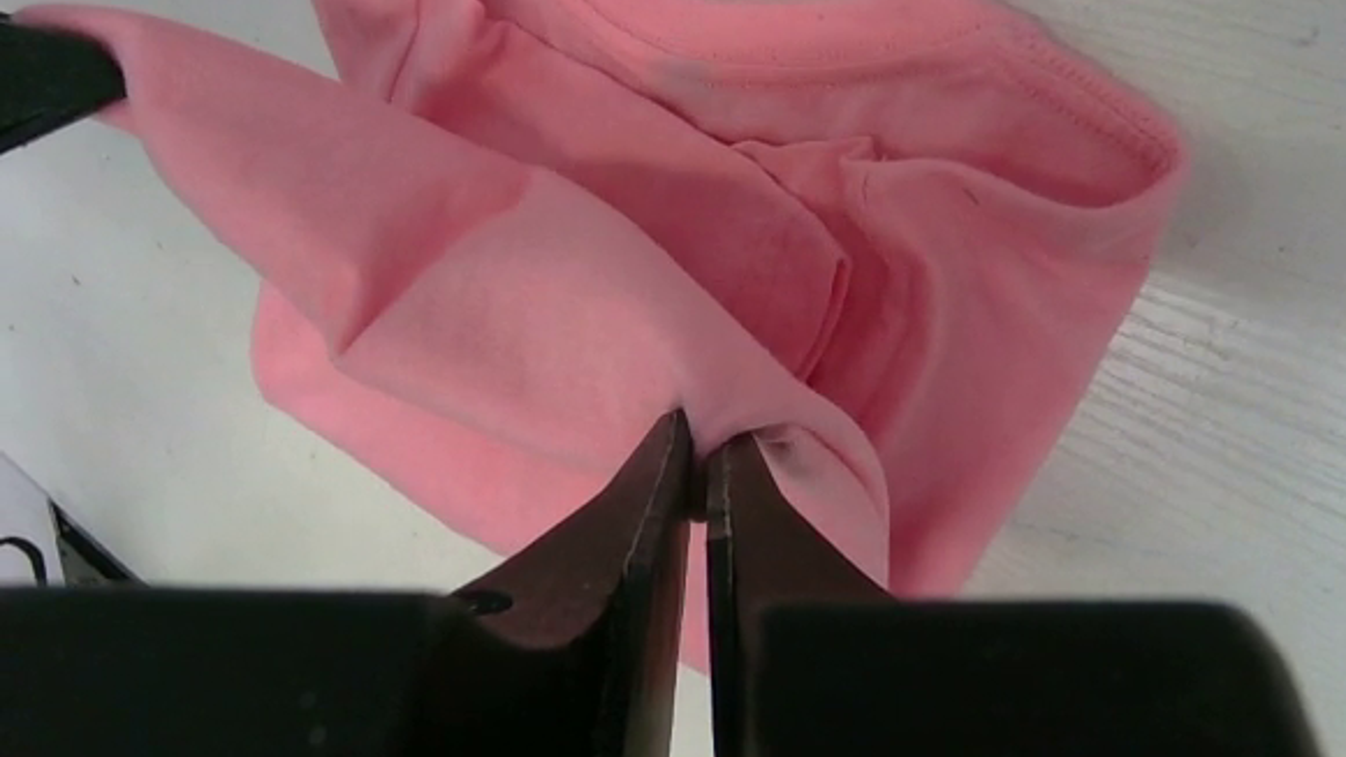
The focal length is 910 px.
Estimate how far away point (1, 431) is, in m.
0.631
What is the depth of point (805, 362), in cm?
24.0
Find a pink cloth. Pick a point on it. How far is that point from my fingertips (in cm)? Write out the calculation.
Where the fingertips would meet: at (703, 434), depth ≈ 14.9 cm
Pink cloth: at (656, 181), depth ≈ 24.5 cm
Forward = object depth - fingertip depth = 24.5 - 14.9 = 9.6 cm
Right of the fingertips ≈ -1.7 cm
Down from the fingertips ≈ -5.7 cm
Distance = sqrt(forward^2 + right^2 + down^2) = sqrt(9.6^2 + (-1.7)^2 + (-5.7)^2) = 11.3 cm
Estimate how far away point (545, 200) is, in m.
0.191
